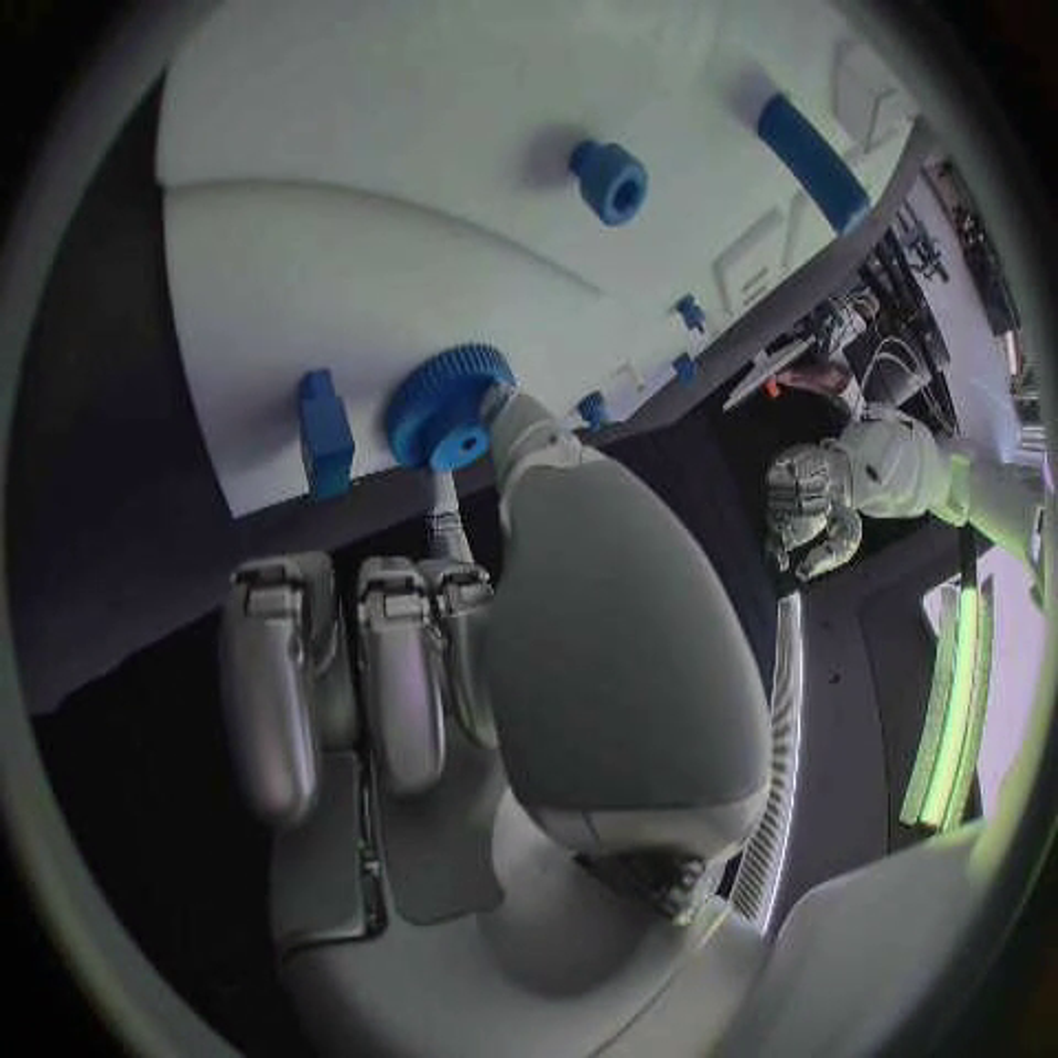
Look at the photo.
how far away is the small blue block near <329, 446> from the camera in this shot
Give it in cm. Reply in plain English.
The distance from the camera to the small blue block near <329, 446> is 7.0 centimetres.
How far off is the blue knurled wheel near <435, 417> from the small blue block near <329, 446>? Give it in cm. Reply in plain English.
A straight line from the small blue block near <329, 446> to the blue knurled wheel near <435, 417> would be 4.8 centimetres long.
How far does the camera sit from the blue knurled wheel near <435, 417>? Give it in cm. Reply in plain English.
In this image, the depth of the blue knurled wheel near <435, 417> is roughly 11.1 centimetres.
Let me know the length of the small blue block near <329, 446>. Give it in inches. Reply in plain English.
The overall length of the small blue block near <329, 446> works out to 1.3 inches.
